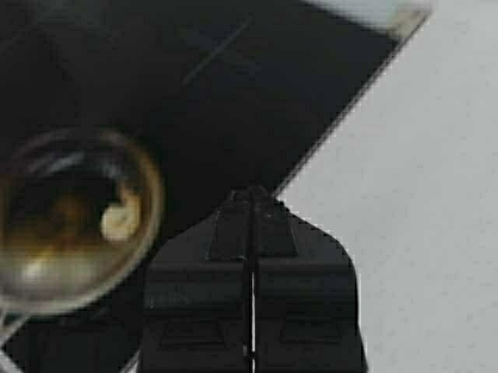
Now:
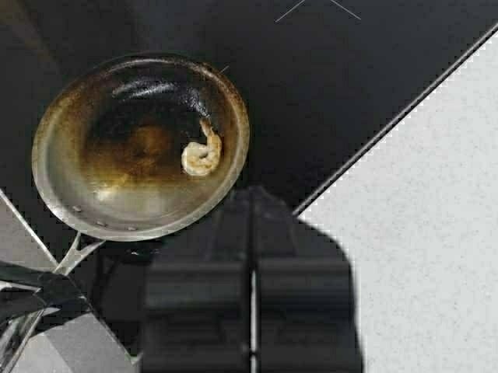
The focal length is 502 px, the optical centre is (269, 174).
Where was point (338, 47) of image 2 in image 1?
[243, 100]
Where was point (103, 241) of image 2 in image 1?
[28, 315]
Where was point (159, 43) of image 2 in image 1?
[74, 114]
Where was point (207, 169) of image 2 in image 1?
[127, 232]
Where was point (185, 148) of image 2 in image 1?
[105, 214]
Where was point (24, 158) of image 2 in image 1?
out of view
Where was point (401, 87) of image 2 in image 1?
[305, 130]
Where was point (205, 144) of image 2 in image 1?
[124, 206]
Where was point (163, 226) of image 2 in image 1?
[87, 292]
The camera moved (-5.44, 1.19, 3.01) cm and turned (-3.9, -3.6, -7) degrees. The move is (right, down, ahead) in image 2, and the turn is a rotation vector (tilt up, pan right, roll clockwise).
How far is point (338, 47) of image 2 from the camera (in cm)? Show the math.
Same point in image 1: (243, 100)
Lens distortion: small
With the camera's turn undone = (243, 100) rotated by (3.9, 3.6, 7) degrees = (286, 64)
Parallax in x = 286 - 338 = -52 px
Pixels from centre = 286 - 269 = 17 px
Depth = (focal length * move right - pixels from centre * move ahead) / parallax = (502 * (-5.44) - 17 * 3.01) / (-52) = (-2730.88 - 51.17) / (-52) = -2782.05 / (-52) = 53.5 cm
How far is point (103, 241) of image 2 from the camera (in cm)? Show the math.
Same point in image 1: (28, 315)
Lens distortion: small
With the camera's turn undone = (28, 315) rotated by (3.9, 3.6, 7) degrees = (56, 248)
Parallax in x = 56 - 103 = -47 px
Pixels from centre = 56 - 269 = -213 px
Depth = (focal length * move right - pixels from centre * move ahead) / parallax = (502 * (-5.44) - (-213) * 3.01) / (-47) = (-2730.88 - (-641.13)) / (-47) = -2089.75 / (-47) = 44.5 cm
